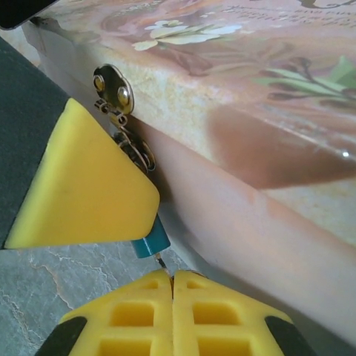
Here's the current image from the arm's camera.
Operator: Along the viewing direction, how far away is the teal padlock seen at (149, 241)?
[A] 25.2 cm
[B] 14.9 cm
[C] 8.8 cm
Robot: C
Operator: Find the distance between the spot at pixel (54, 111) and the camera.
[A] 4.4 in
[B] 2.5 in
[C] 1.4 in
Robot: B
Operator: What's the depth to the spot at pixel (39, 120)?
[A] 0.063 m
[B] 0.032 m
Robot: A
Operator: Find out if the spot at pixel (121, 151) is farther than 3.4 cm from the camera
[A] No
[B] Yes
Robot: B
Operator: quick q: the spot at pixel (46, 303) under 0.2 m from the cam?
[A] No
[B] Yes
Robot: A
